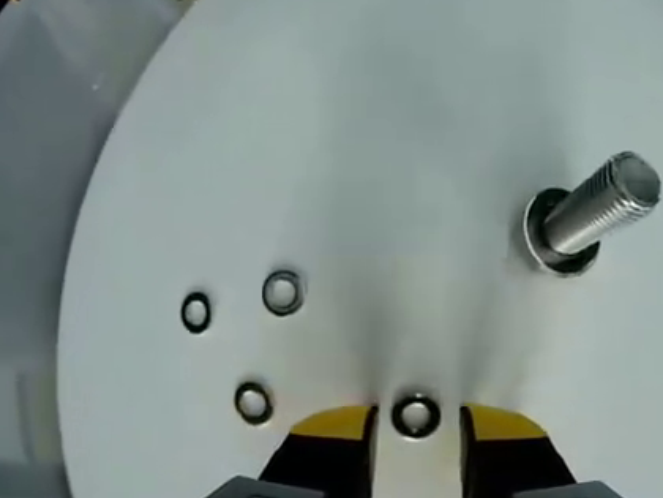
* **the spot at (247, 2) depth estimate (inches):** 8.1
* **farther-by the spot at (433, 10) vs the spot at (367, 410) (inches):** 2.9
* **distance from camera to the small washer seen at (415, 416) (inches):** 4.6
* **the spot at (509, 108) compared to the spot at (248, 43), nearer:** spot at (509, 108)
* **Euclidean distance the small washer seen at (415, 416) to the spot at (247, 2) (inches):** 11.5
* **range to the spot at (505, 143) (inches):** 5.4
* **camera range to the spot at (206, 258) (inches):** 6.0
